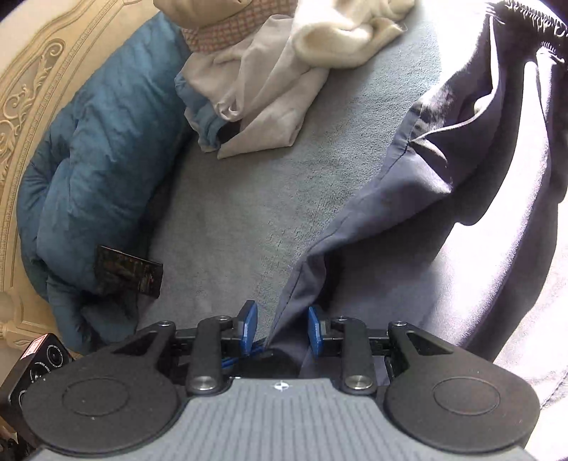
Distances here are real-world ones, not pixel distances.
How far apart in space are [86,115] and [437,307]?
731 mm

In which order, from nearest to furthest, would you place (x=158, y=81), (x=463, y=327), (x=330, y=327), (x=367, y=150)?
(x=330, y=327), (x=463, y=327), (x=367, y=150), (x=158, y=81)

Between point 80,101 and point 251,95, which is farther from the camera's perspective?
point 80,101

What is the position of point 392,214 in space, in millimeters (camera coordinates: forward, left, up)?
(137, -61, 16)

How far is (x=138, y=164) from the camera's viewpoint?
467 mm

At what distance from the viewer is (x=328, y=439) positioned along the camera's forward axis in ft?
0.133

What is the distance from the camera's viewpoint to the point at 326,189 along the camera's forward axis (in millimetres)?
238

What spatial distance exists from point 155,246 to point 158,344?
52.9 centimetres

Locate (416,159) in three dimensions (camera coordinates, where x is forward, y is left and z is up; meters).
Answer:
(0.132, -0.077, 0.048)

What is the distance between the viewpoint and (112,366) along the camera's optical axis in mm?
55

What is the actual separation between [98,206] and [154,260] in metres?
0.172

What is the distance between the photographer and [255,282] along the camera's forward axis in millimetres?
278

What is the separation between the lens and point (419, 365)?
6.1cm

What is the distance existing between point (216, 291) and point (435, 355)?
0.299m

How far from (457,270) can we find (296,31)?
275 mm

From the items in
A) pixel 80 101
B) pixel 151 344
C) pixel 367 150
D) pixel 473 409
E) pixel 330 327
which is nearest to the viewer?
pixel 473 409

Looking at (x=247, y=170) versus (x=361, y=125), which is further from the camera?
(x=247, y=170)

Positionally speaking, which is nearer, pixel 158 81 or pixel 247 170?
pixel 247 170

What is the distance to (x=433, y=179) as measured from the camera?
0.126 m

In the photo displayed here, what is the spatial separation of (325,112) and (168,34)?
0.494 metres

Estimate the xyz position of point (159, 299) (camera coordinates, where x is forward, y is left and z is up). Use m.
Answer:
(0.481, 0.244, -0.113)

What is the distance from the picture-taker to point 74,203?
1.412 feet

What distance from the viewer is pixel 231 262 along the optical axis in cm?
31.9
